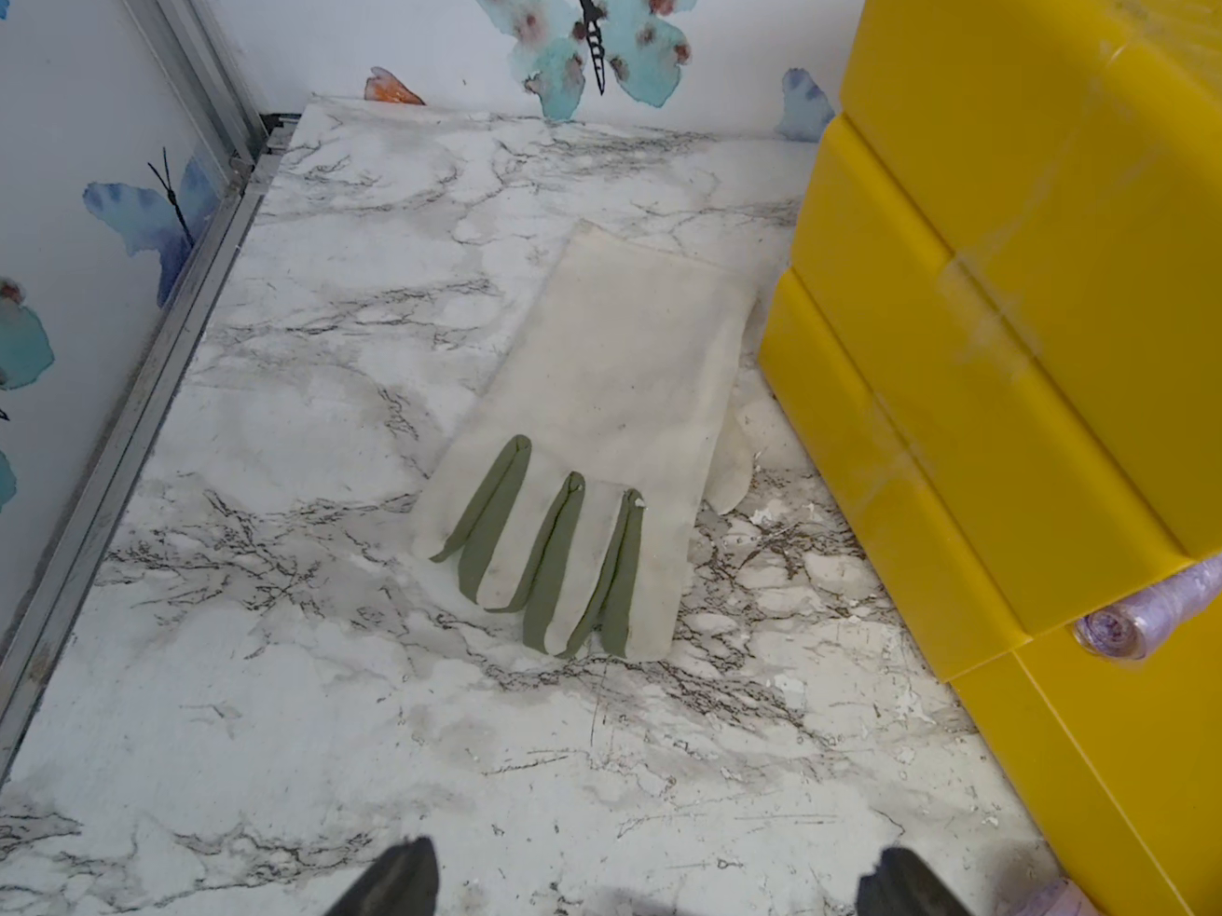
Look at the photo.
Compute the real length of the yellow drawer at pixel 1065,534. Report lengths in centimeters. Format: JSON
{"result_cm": 20}
